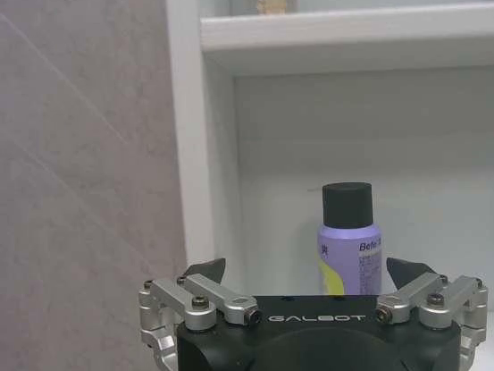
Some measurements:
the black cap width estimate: 0.03 m
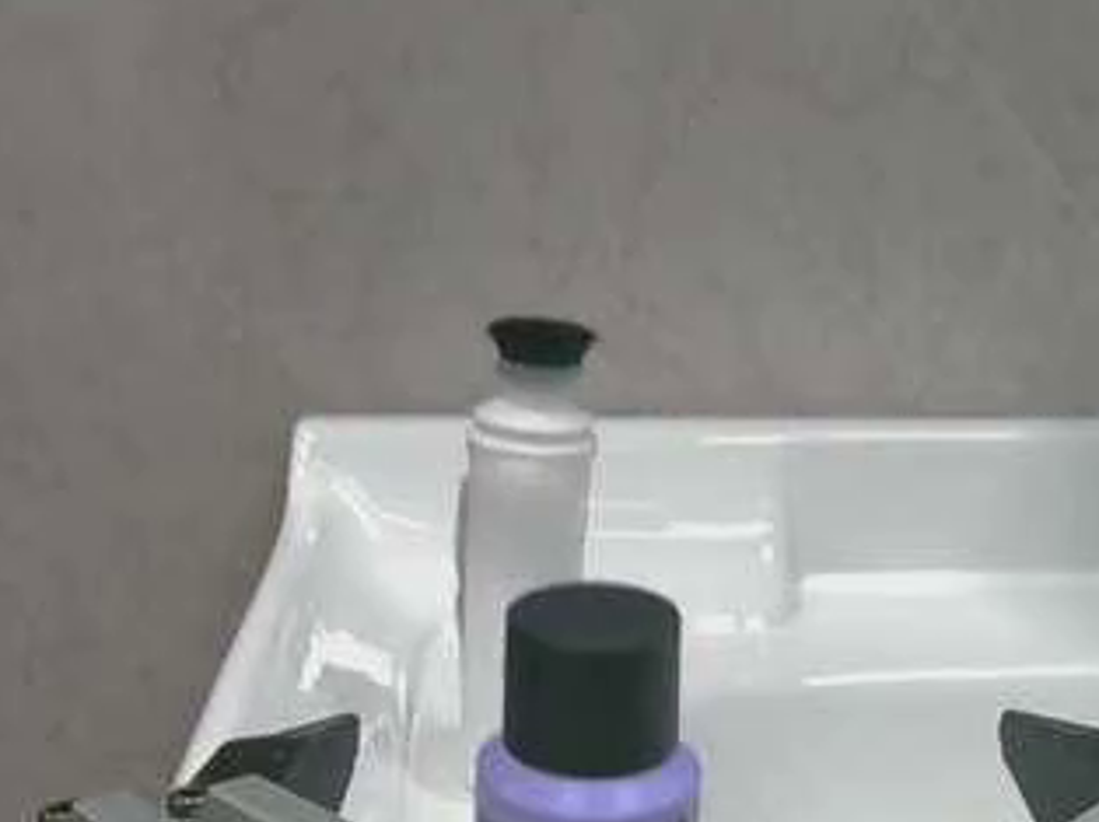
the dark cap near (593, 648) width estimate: 0.03 m
